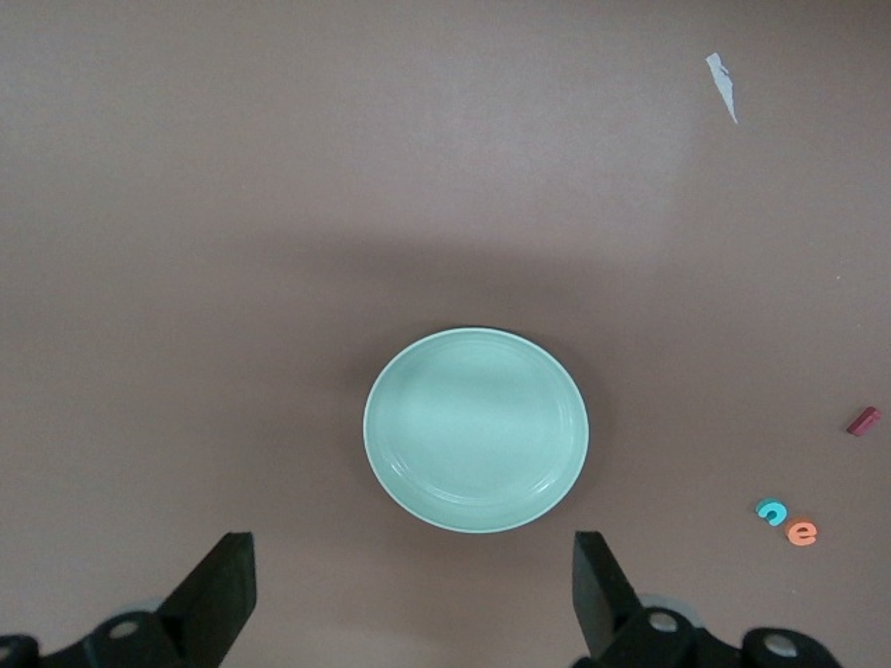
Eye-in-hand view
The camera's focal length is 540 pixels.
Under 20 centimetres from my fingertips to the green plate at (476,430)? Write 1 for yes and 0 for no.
0
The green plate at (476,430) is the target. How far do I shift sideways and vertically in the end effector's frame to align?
right by 3.4 centimetres, then down by 4.9 centimetres
